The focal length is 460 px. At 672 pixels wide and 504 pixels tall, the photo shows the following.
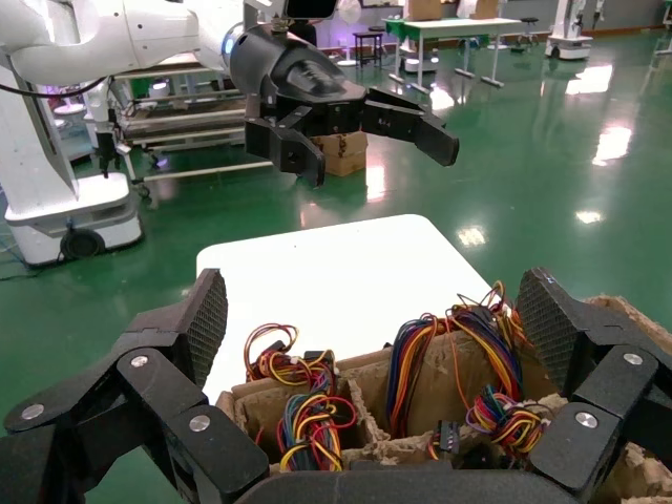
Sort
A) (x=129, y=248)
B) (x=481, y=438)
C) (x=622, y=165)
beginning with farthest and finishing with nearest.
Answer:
(x=622, y=165) > (x=129, y=248) > (x=481, y=438)

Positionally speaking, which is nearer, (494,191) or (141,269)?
(141,269)

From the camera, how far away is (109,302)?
1820 millimetres

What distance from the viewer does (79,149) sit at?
3.042 metres

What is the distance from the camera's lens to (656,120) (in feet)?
11.638

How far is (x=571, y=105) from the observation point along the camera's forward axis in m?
3.927

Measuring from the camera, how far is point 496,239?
2155mm

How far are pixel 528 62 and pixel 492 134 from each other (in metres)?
2.717

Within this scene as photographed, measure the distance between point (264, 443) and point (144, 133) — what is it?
8.842 feet

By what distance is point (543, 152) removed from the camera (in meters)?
3.044

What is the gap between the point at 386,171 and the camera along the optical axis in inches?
111.84

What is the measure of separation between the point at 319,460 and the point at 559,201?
2513 millimetres

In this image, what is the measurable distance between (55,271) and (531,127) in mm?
3266

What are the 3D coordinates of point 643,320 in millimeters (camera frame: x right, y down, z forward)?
(293, 66, 430)

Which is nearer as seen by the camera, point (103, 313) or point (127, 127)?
point (103, 313)

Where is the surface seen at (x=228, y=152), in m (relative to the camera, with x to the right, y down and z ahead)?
(-0.733, -0.676, 3.133)

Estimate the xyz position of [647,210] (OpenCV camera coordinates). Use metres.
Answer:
(1.618, -0.216, 2.347)

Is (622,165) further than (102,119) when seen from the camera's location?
Yes

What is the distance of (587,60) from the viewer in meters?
5.365

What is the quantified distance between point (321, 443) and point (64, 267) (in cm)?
209.9

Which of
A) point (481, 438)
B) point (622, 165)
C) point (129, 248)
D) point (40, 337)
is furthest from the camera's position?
point (622, 165)

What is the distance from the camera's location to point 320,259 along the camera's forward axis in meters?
1.002

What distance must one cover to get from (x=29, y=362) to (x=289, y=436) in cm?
162.2
